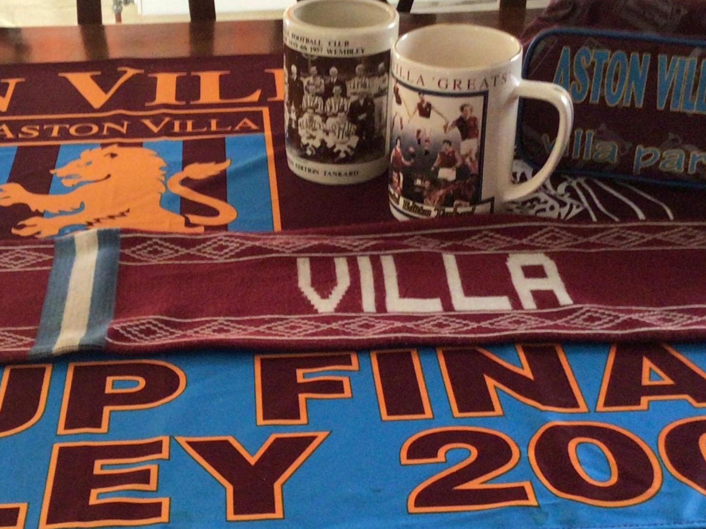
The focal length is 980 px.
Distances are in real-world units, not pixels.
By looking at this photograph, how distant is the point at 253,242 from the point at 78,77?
38cm

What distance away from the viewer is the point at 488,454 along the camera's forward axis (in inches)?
20.9

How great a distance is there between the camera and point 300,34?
2.41 ft

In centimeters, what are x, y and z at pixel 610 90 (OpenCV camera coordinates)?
(20, -13, 76)

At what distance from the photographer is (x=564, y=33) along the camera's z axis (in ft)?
2.49

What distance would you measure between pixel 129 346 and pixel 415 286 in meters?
0.19

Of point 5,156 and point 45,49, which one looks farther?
point 45,49

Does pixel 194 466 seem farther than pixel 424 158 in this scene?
No

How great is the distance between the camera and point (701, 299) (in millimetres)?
655

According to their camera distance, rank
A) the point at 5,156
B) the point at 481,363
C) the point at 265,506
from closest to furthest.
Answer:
1. the point at 265,506
2. the point at 481,363
3. the point at 5,156

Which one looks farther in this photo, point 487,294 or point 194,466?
point 487,294

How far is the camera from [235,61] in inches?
40.1

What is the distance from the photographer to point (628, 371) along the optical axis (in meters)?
0.60

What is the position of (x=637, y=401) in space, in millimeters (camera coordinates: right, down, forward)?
(163, 79, 571)

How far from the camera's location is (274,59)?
1.02 metres

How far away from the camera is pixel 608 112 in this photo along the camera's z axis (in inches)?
30.1

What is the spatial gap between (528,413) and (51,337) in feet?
0.96

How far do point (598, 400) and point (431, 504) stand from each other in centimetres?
13

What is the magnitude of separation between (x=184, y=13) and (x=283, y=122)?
1.42 m

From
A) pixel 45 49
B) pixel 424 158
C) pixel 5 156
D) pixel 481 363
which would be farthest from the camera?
pixel 45 49

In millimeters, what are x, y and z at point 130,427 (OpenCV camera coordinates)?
(-123, 91, 539)

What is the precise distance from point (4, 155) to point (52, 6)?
5.18 ft

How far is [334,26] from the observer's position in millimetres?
805
